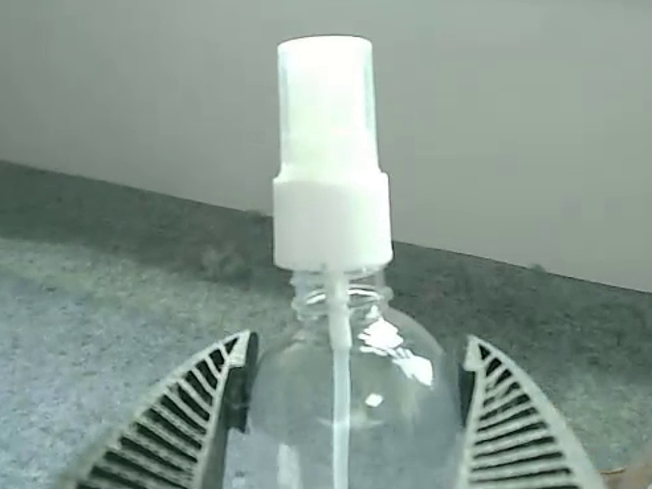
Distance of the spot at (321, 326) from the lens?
Around 10.5 cm.
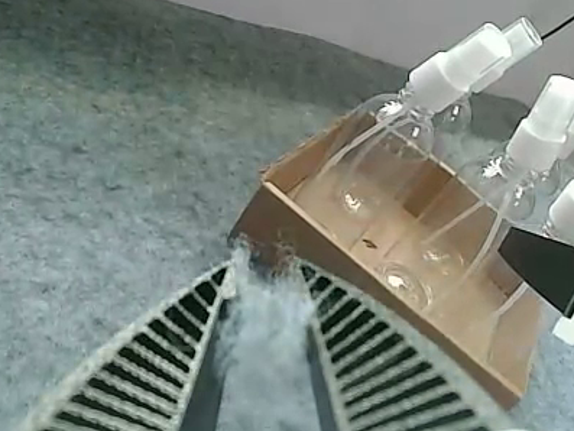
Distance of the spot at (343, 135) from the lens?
Around 39.4 cm.
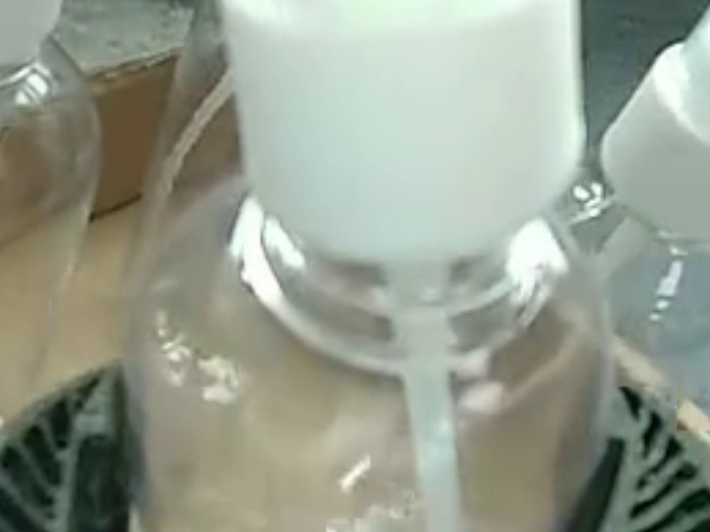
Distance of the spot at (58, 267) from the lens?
Around 18.2 cm.
